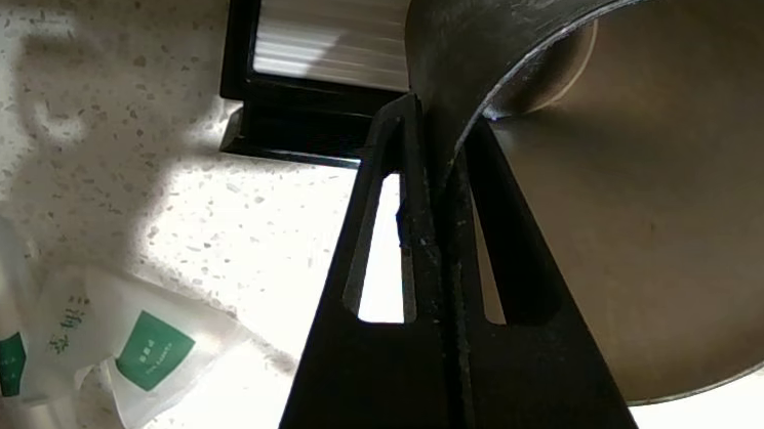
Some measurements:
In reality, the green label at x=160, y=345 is 2.4 cm wide.
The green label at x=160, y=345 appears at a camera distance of 28.3 cm.
